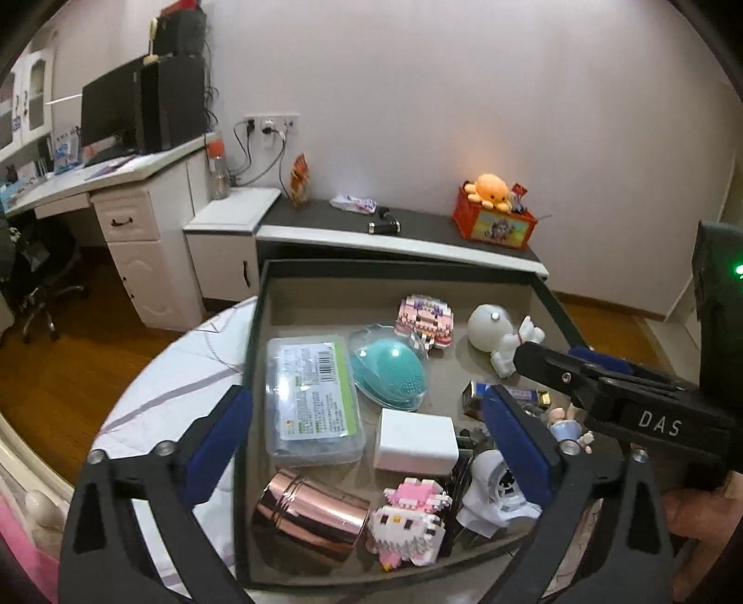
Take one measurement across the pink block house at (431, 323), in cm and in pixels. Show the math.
Actual size ≈ 5.1 cm
Edge pixels: (397, 315), (452, 329)
Size in pixels = sqrt((452 - 397)^2 + (329 - 315)^2) = 57 px
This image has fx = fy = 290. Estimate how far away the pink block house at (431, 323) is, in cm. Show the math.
Depth = focal length * actual size / size in pixels = 290 * 5.1 / 57 = 25.9 cm
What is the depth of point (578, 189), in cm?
111.4
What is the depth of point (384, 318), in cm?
26.8
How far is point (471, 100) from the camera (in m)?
0.91
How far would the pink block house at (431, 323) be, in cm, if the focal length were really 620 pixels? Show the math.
Depth = focal length * actual size / size in pixels = 620 * 5.1 / 57 = 55.5 cm
